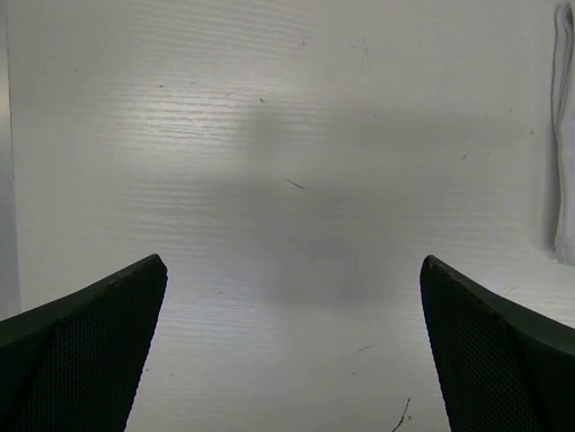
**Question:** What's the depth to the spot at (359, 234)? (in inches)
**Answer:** ~11.6 in

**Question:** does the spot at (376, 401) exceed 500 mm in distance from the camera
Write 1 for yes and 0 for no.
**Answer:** 0

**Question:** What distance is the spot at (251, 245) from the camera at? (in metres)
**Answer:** ~0.291 m

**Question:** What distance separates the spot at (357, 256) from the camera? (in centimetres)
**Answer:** ~29.7 cm

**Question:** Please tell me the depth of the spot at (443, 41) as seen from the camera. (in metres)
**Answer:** ~0.273 m

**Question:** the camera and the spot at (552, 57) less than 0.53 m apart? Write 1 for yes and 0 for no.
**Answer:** 1

